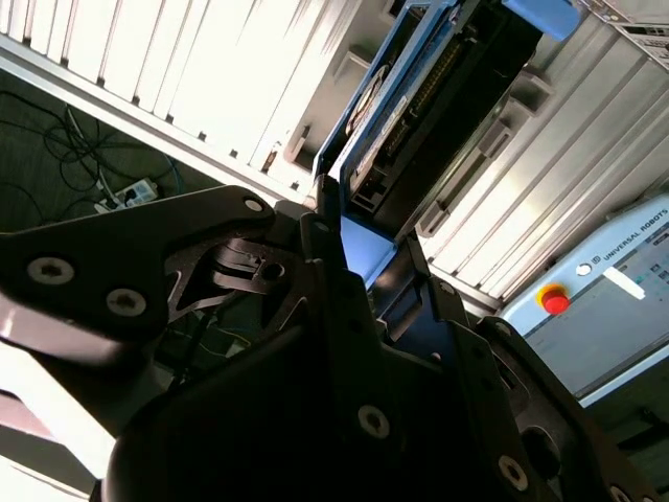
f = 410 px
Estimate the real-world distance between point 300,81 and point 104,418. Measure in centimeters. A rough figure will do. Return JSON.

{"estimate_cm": 43}

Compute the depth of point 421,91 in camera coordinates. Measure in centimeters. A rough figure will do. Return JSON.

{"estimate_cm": 12}

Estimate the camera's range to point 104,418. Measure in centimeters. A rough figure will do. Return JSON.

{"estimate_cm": 6}

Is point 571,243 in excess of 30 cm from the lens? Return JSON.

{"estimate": true}

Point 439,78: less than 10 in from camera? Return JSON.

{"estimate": true}

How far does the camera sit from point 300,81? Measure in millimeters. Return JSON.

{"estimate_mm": 437}

